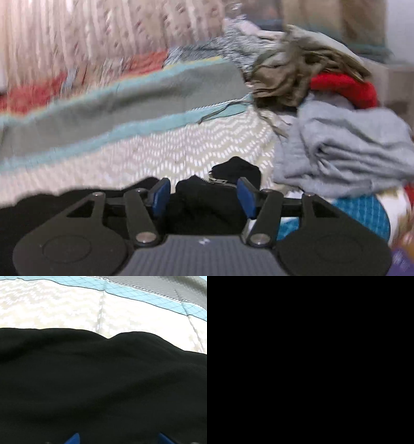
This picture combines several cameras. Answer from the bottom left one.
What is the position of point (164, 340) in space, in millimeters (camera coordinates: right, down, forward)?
(104, -35, 288)

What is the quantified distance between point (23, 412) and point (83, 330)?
0.451 ft

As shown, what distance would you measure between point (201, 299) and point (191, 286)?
0.214 ft

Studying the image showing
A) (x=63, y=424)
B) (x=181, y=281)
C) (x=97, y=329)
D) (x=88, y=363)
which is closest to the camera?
(x=63, y=424)

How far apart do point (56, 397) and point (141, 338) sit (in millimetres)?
155

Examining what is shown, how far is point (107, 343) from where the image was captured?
0.767ft

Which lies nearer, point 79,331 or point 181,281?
point 79,331

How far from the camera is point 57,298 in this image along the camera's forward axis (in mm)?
330

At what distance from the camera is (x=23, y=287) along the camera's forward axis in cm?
33.6

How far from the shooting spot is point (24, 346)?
187mm

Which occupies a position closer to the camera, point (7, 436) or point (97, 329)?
point (7, 436)

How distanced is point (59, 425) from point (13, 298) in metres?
0.271

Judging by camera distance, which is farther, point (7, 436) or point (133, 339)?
point (133, 339)

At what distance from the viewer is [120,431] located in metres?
0.160

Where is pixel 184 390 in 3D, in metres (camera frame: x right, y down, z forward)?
(0.108, 0.038, 0.215)

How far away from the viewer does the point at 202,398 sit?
21.2 cm

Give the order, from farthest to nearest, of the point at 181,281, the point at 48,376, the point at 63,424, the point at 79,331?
the point at 181,281 → the point at 79,331 → the point at 48,376 → the point at 63,424

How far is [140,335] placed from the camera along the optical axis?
10.37 inches

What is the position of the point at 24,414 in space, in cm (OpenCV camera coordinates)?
(-7.4, 4.7, 14.4)

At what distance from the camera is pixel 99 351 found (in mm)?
222

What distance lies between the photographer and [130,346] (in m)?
0.243

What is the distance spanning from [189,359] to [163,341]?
0.173ft

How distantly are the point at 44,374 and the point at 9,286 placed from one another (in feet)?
0.949
